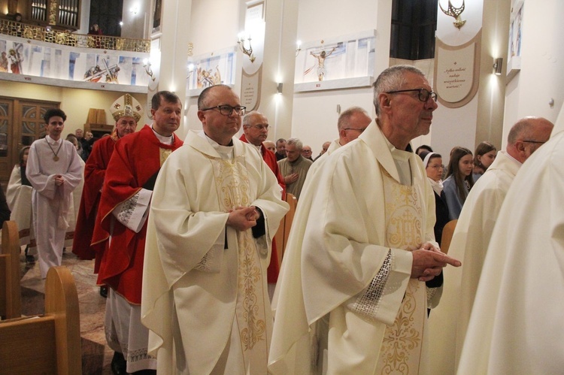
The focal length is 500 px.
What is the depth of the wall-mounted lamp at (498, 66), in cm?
701.2
